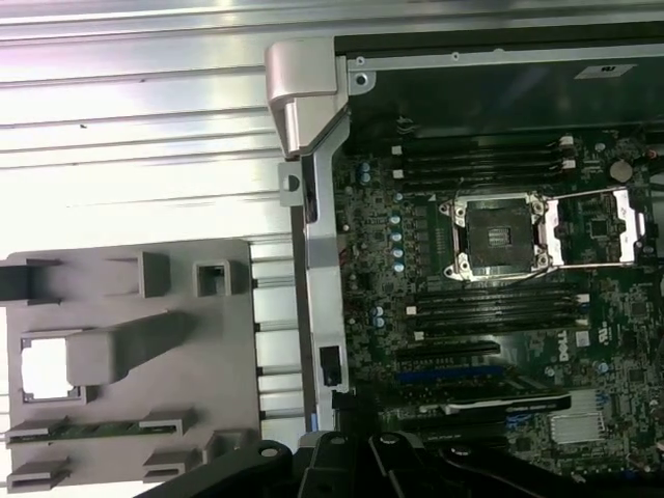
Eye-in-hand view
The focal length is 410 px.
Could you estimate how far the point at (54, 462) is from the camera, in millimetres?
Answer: 354 millimetres, roughly.
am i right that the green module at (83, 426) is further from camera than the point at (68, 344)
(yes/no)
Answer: yes
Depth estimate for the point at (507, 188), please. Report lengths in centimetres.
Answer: Roughly 36.2 centimetres.
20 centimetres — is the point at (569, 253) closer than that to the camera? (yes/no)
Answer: no
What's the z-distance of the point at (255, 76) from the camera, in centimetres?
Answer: That's 38.1 centimetres.
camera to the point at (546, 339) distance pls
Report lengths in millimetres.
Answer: It's 360 millimetres away.
